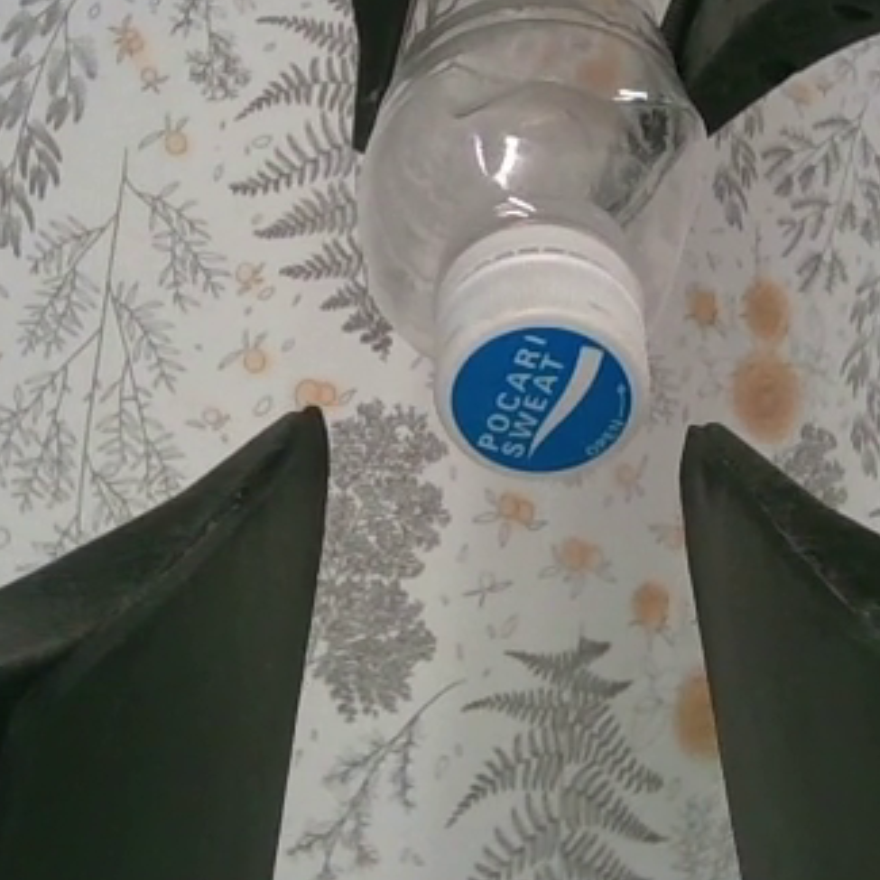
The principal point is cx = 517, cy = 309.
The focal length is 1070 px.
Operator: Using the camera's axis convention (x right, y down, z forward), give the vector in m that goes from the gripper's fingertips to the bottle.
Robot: (0.005, -0.043, 0.014)
